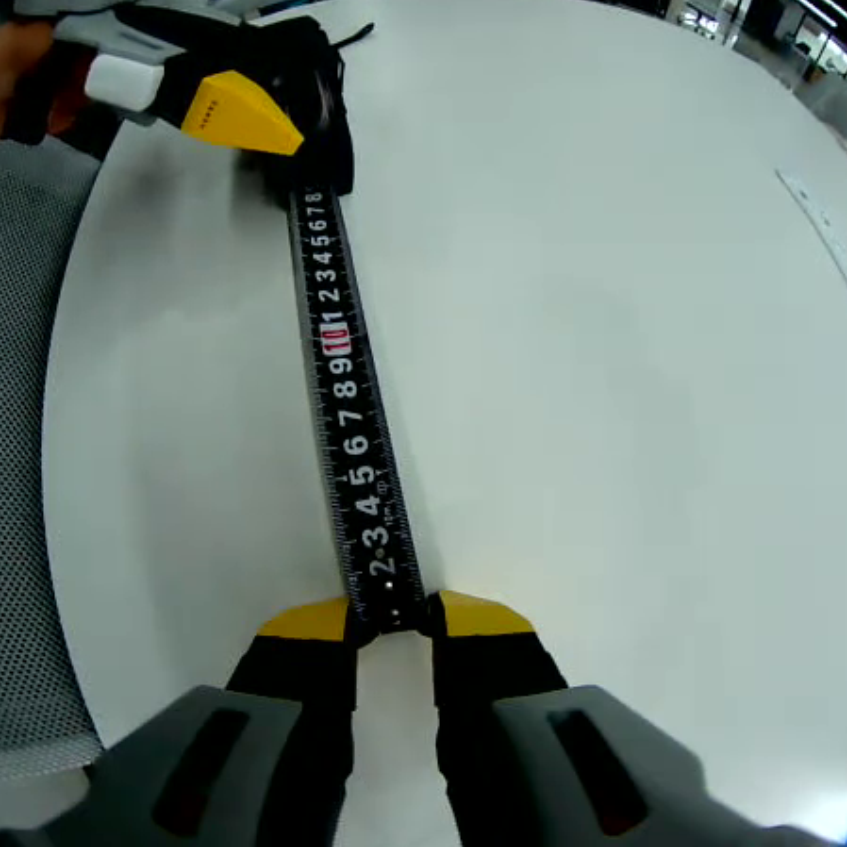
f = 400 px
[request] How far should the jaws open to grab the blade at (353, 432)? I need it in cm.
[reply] 2.2 centimeters
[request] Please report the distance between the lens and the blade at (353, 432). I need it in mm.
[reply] 128 millimeters
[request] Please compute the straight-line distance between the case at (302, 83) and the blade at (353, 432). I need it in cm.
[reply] 14.0 centimeters
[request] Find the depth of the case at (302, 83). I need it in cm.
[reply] 11.7 centimeters
